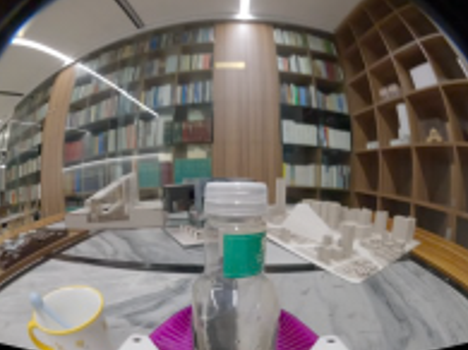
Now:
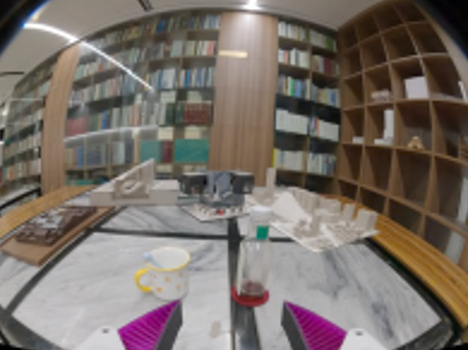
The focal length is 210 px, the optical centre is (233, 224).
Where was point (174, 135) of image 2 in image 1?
[173, 156]
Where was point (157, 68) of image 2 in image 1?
[152, 85]
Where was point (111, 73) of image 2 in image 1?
[106, 94]
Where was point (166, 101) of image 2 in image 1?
[164, 120]
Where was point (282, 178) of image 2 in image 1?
[293, 196]
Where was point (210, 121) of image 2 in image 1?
[210, 137]
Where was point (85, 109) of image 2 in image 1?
[82, 132]
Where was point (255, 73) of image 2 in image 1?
[255, 83]
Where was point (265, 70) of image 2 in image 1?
[265, 80]
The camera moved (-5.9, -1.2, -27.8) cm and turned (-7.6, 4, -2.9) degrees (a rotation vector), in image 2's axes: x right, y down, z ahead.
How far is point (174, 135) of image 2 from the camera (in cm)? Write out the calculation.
Match in image 1: (173, 156)
Lens distortion: too large to triangulate
Depth ≈ 237.7 cm
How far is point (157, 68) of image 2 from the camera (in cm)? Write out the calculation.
Match in image 1: (152, 85)
Lens distortion: too large to triangulate
Depth ≈ 207.6 cm
